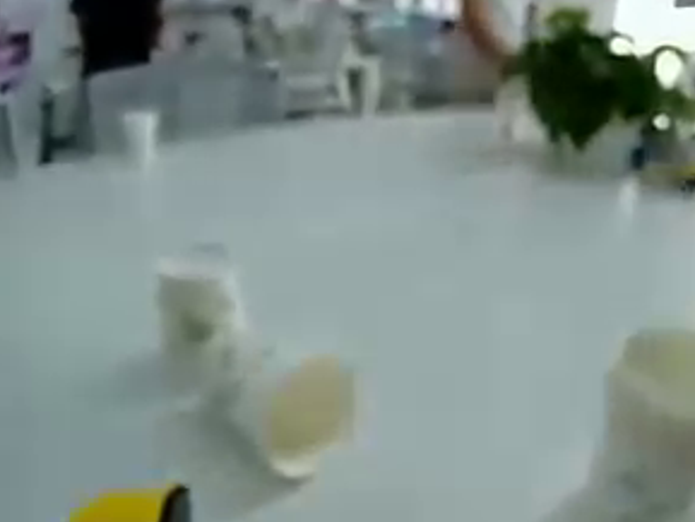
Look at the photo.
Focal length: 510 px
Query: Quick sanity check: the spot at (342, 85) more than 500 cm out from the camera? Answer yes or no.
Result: no
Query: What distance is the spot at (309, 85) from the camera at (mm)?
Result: about 2923 mm
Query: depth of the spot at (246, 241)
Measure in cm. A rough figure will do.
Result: about 57 cm
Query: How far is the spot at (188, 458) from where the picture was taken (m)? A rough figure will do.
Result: about 0.29 m
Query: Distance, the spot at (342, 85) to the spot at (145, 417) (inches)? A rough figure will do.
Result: about 115 in
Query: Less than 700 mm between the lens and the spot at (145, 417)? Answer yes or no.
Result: yes
